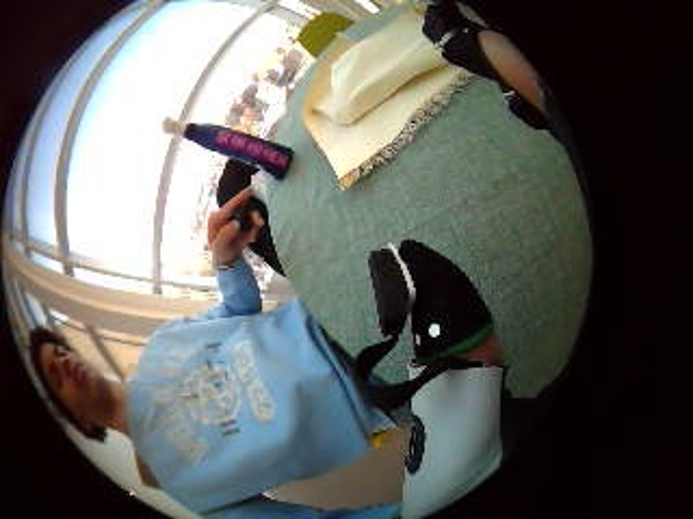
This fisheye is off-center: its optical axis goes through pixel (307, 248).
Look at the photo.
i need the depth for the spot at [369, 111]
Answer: ~17.3 centimeters
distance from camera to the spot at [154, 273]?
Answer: ~129.9 centimeters
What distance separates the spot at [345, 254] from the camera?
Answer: ~18.5 centimeters
